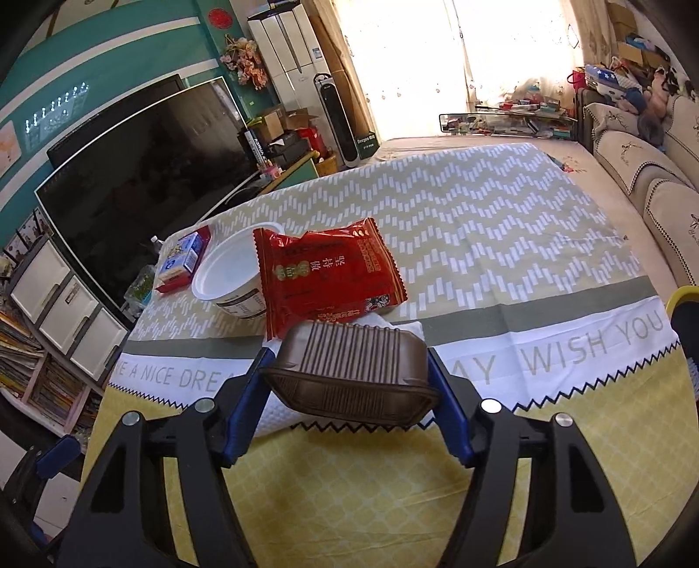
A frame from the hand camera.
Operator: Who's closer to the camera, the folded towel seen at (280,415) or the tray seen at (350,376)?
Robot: The tray.
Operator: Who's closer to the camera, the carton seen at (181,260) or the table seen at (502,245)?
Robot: The table.
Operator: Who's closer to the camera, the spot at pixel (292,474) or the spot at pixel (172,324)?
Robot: The spot at pixel (292,474).
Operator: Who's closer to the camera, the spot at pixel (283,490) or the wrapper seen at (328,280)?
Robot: The spot at pixel (283,490).
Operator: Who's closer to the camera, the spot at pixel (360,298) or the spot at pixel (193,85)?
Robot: The spot at pixel (360,298).
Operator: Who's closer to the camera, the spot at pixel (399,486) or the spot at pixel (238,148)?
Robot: The spot at pixel (399,486).
